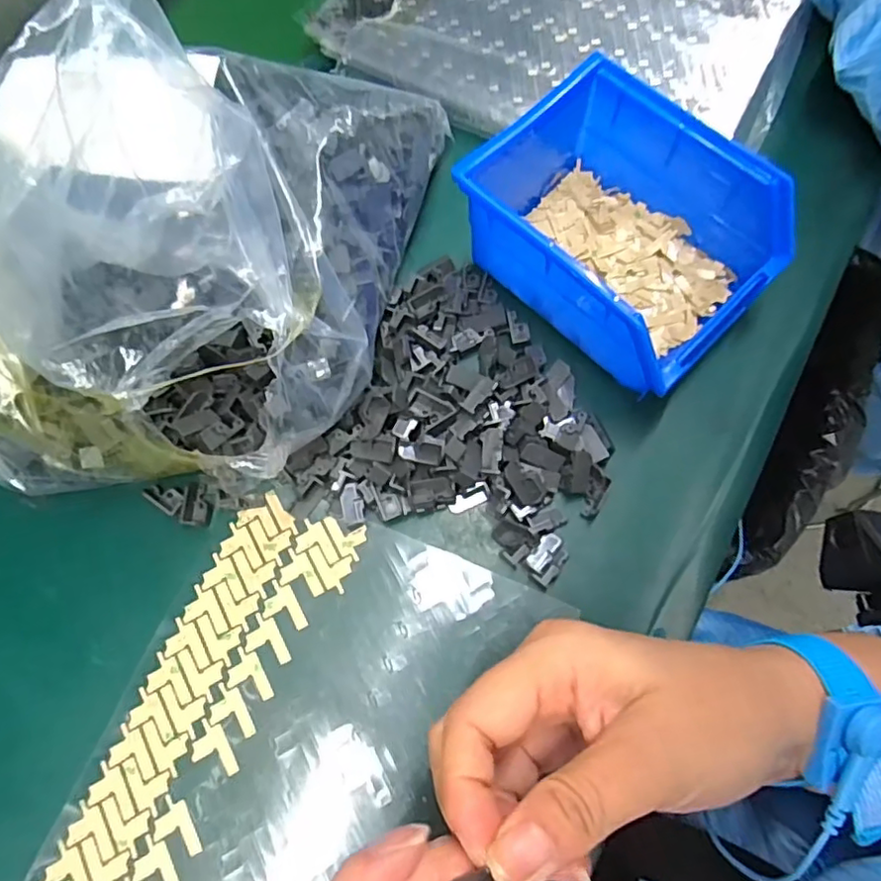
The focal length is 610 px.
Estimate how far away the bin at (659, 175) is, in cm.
30.6
